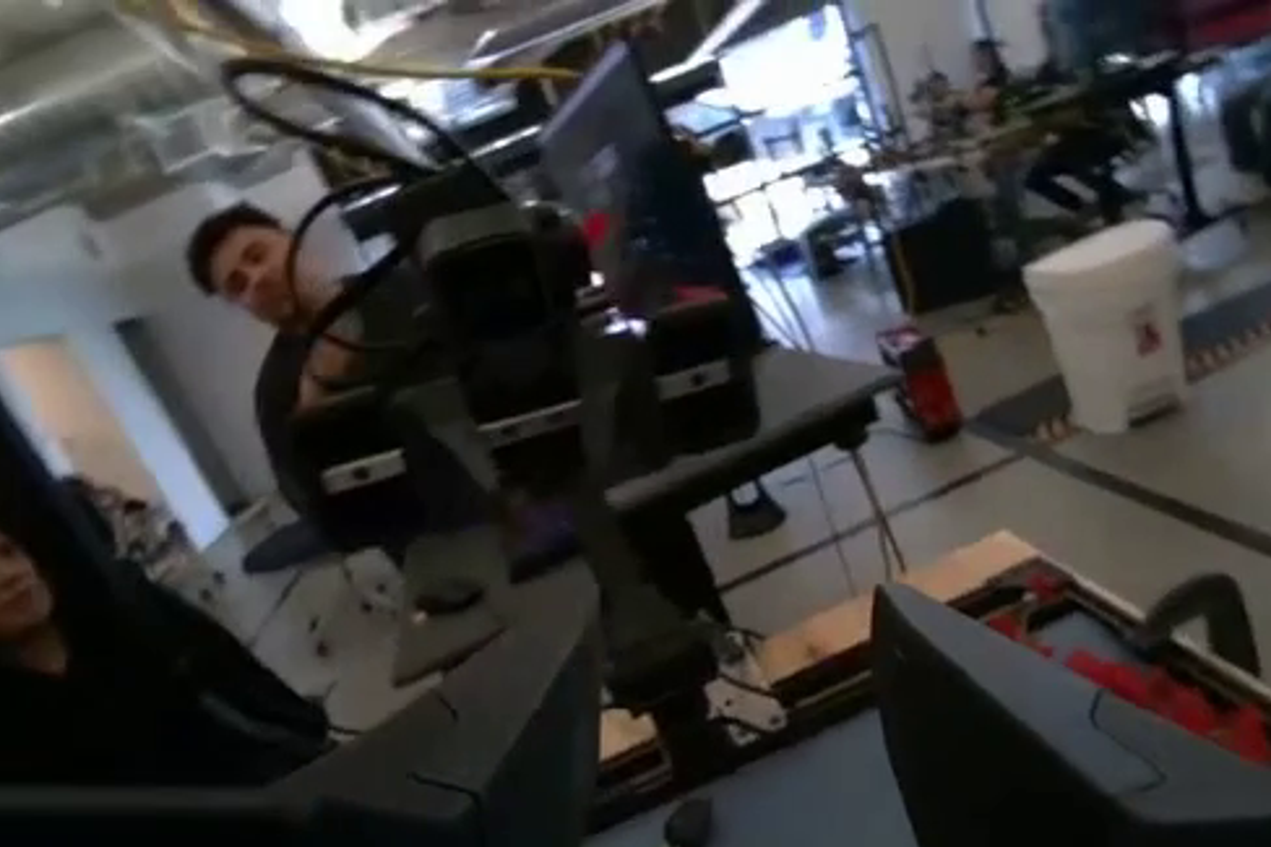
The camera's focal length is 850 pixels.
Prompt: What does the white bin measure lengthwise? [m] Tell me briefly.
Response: It comes to about 0.63 m.

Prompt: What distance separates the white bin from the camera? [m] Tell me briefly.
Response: I'd estimate 2.73 m.

